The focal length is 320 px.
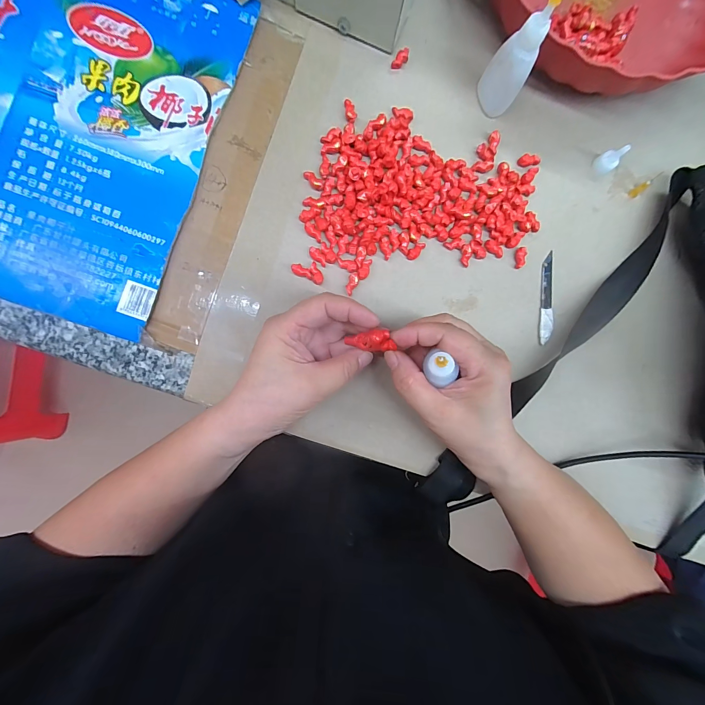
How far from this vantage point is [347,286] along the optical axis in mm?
262

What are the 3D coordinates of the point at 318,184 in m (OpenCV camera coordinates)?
(-0.028, -0.137, 0.259)

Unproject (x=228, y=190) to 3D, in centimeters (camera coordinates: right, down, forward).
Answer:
(-10.2, -13.3, 25.9)

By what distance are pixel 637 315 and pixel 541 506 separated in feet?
0.605

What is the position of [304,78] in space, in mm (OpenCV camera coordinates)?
(-40, -228, 263)

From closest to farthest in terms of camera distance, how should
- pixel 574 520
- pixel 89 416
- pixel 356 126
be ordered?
pixel 574 520 < pixel 356 126 < pixel 89 416

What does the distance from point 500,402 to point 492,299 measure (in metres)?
0.115

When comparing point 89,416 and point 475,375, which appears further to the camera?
point 89,416

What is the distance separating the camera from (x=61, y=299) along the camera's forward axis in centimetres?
24.3

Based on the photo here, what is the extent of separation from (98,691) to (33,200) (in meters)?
0.311

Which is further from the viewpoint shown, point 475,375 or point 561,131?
point 561,131

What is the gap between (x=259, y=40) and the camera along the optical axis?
0.259 metres

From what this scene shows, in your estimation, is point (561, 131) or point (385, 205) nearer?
point (385, 205)

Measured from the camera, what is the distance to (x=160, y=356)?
261 mm

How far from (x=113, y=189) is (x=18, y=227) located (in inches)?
2.91

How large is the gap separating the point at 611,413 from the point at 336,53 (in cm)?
39.5

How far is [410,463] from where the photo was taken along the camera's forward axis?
279mm

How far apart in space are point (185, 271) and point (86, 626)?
22.7cm

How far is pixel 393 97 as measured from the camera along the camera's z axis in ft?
0.890

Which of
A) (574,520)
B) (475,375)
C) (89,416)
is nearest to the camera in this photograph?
(475,375)

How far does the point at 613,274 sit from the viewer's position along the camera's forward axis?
0.280 meters

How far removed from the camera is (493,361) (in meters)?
0.197

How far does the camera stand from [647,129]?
0.293m
